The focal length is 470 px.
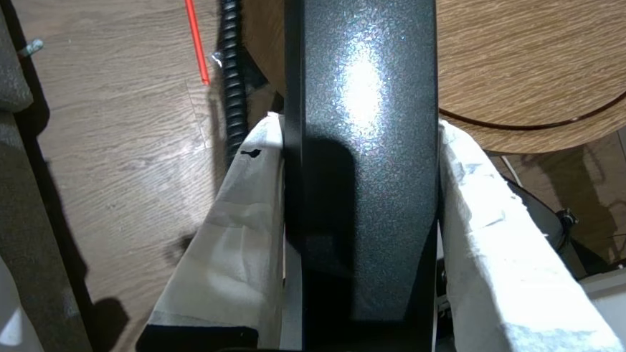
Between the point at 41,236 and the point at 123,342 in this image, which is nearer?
the point at 41,236

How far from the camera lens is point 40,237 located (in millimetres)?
622

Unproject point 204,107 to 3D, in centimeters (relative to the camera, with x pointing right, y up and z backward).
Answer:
(-20.1, 12.6, -85.7)

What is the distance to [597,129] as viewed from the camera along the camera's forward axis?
13.62 inches

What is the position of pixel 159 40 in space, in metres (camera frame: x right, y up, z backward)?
(-0.282, 0.249, -0.844)

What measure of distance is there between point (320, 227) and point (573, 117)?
0.318m

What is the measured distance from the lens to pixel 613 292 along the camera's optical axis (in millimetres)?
305

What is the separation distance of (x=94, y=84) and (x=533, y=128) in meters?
0.740

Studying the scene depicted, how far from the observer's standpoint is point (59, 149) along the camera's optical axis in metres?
0.799

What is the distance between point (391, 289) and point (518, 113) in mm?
279

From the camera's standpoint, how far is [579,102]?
0.342 meters

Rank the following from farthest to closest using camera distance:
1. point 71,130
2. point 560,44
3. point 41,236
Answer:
point 71,130
point 41,236
point 560,44

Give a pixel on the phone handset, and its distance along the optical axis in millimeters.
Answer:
(361,107), 91 millimeters

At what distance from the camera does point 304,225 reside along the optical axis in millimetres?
91

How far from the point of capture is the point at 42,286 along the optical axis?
0.582 m

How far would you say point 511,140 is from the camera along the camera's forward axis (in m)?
0.322

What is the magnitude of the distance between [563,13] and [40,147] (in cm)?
79.7

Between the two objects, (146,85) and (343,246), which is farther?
(146,85)
